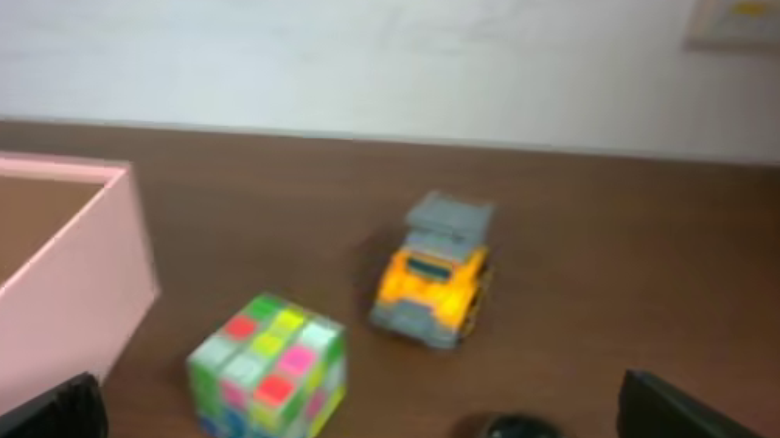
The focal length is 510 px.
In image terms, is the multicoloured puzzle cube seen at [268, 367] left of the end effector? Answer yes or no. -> Yes
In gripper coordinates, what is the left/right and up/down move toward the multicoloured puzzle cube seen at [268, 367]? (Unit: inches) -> In the gripper's frame, pointing the fingers straight at the multicoloured puzzle cube seen at [268, 367] calls for a shift of 1.5 inches left and 3.8 inches down.
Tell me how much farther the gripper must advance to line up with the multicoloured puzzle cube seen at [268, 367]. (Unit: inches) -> The multicoloured puzzle cube seen at [268, 367] is 4.7 inches ahead.
